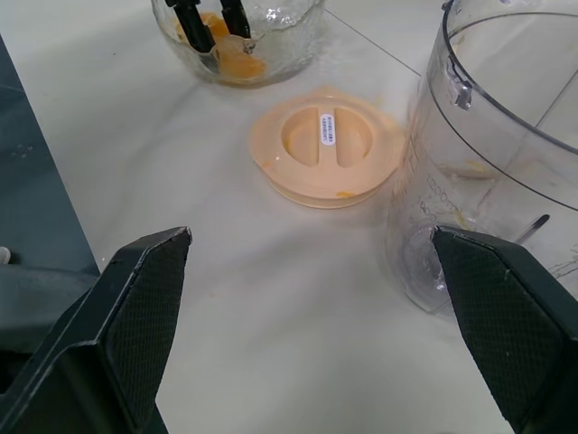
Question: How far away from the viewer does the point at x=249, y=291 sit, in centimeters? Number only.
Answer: 26.1

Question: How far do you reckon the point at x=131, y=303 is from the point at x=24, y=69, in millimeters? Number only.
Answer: 522

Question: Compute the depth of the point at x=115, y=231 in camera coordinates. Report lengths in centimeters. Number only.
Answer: 30.1

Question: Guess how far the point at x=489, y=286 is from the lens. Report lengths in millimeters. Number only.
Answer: 74

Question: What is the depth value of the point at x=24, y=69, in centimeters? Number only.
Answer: 44.1

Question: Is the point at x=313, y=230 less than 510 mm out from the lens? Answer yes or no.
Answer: Yes

